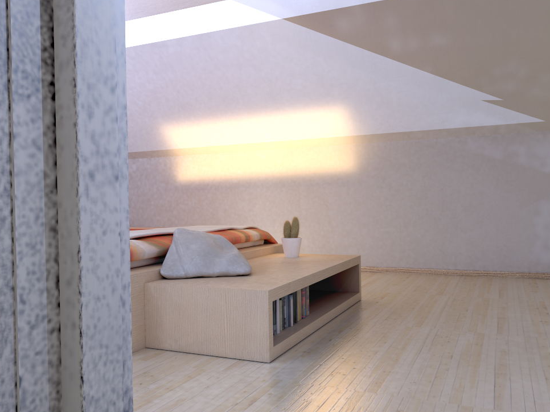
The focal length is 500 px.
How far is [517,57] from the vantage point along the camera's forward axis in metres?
3.87

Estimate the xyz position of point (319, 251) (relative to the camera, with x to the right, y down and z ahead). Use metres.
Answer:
(0.45, 0.46, 5.06)

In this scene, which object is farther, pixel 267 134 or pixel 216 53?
pixel 267 134

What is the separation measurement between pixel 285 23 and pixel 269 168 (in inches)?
61.0

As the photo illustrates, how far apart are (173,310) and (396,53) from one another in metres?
2.90

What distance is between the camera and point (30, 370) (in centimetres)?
58

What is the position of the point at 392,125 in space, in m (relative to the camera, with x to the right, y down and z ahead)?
(1.07, -0.74, 4.63)

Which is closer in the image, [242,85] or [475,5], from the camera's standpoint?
[475,5]

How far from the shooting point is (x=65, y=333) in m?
0.61

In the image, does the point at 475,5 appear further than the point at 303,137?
No

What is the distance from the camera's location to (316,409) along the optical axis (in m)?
1.62

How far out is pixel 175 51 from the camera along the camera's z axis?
15.6 feet

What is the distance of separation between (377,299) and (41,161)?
3101 mm

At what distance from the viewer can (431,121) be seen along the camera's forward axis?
14.7ft

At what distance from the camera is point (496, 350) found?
87.7 inches

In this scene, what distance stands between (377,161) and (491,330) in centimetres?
247

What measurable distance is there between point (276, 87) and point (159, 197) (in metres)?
2.05

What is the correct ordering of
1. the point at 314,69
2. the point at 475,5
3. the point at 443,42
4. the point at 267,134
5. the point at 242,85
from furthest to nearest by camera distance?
the point at 267,134
the point at 242,85
the point at 314,69
the point at 443,42
the point at 475,5

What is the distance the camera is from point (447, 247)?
4.56m

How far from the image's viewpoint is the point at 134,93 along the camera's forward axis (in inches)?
208

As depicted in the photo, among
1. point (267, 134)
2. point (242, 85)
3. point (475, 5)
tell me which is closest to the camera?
point (475, 5)

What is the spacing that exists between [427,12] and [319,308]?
7.95 feet

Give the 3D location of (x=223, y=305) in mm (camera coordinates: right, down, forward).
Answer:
(-224, 434, 2190)
